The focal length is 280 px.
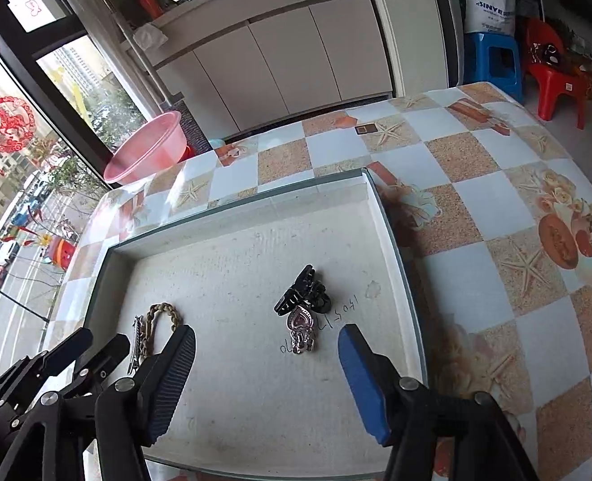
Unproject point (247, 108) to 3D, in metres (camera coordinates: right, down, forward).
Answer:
(-0.236, -0.703, 1.327)

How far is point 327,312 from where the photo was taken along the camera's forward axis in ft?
0.613

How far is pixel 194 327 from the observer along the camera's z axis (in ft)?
0.690

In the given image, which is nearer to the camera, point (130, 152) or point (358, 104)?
point (130, 152)

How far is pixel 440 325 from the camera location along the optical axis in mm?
159

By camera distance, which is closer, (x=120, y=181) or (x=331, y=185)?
(x=331, y=185)

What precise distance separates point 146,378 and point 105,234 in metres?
0.370

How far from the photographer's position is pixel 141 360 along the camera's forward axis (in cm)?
20.2

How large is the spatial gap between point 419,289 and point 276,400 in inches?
4.85

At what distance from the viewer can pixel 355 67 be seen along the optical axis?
1.156 metres

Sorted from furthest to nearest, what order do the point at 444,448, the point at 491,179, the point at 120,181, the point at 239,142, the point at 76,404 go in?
the point at 120,181 → the point at 239,142 → the point at 491,179 → the point at 444,448 → the point at 76,404

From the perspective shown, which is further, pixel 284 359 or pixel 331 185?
pixel 331 185

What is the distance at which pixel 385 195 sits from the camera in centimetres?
23.7

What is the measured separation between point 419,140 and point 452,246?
13.7 centimetres

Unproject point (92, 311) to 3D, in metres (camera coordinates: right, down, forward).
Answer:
(-0.211, 0.072, 0.225)

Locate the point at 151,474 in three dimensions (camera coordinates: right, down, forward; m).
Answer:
(-0.111, 0.188, 0.138)

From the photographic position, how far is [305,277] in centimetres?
19.2

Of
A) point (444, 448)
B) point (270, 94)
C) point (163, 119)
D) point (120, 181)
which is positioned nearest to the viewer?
point (444, 448)

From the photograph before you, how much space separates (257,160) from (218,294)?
0.589ft

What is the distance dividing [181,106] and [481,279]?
1.358 meters

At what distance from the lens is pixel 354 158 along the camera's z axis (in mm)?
279

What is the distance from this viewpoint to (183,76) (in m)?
1.113

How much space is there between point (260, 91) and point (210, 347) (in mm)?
1355
